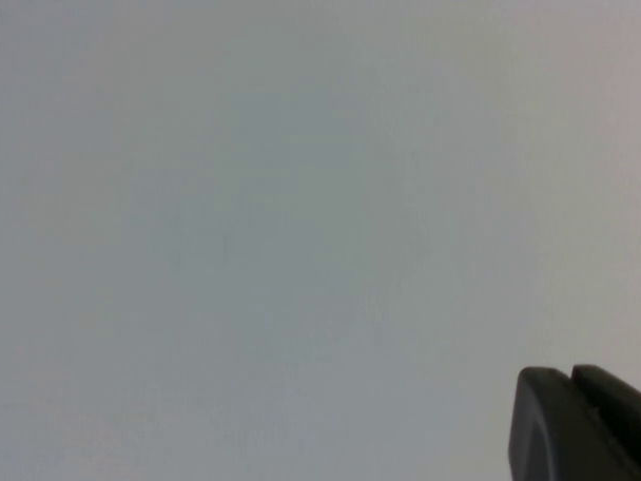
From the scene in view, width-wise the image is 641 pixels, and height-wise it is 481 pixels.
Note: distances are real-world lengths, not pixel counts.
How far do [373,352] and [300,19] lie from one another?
201mm

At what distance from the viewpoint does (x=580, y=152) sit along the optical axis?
379 mm

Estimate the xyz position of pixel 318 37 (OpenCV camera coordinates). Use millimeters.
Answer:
(-1, -119, 378)

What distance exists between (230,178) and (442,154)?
0.126 m

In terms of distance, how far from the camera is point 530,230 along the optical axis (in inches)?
14.90

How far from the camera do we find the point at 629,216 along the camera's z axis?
1.244 ft

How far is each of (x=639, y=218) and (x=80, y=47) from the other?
1.122ft

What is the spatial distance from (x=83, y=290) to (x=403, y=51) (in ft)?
0.770

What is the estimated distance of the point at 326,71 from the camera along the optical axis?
377 mm

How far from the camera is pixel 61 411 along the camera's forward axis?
0.373 m

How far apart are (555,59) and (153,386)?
304 mm

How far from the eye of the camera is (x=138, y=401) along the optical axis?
0.373 metres

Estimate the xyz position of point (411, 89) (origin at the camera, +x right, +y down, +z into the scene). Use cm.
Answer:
(5.4, -8.9, 37.8)

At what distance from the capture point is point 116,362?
0.373 m

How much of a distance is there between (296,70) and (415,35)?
7.3cm

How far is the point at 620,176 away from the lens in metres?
0.379

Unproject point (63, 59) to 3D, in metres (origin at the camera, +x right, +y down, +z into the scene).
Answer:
(-0.150, -0.106, 0.375)

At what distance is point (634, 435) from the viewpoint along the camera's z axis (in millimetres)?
87
